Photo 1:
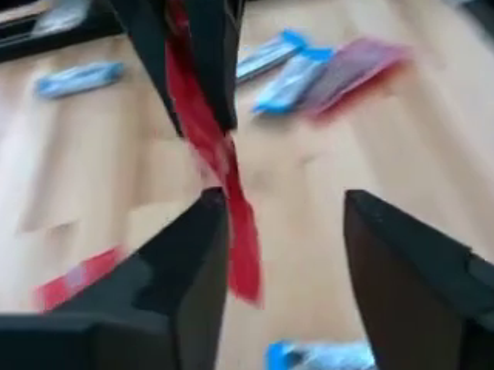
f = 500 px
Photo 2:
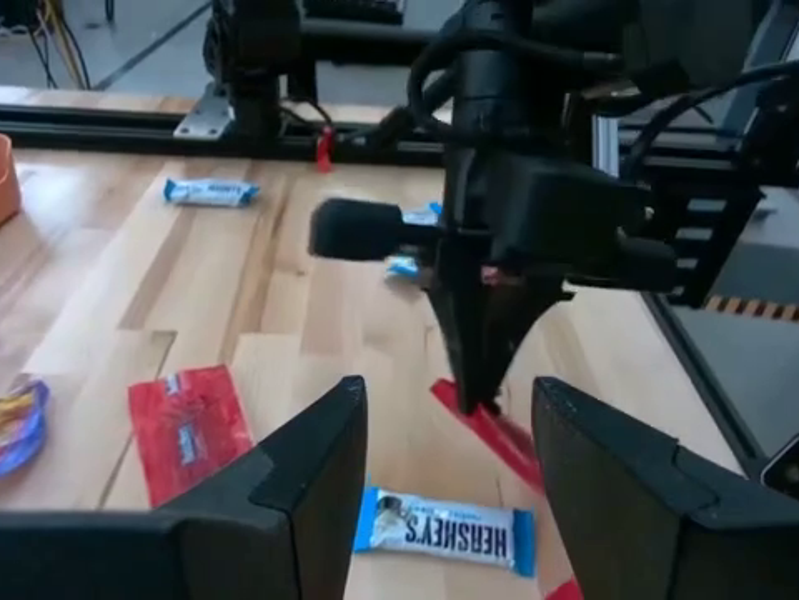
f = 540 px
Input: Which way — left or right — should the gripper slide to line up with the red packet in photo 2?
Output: Left
